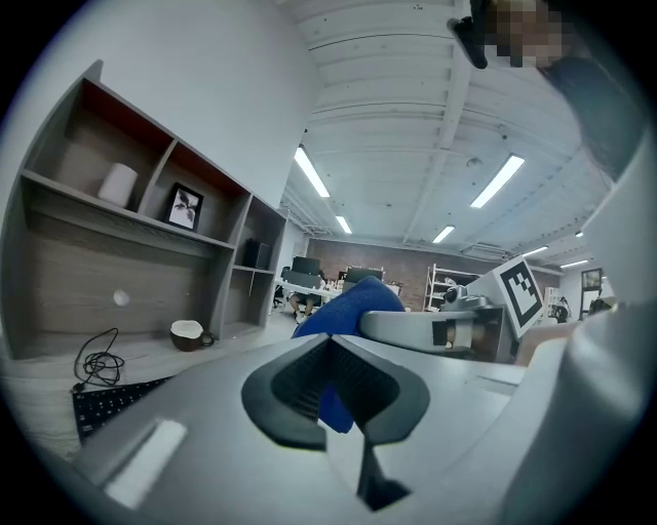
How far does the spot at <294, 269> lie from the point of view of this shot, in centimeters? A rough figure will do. 322 cm
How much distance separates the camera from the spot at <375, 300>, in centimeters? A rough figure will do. 16 cm
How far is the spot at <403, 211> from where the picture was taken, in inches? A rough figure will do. 136 in
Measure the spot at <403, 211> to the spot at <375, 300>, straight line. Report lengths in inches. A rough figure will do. 155 in
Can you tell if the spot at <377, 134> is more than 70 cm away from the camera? yes
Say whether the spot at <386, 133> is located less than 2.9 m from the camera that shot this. yes
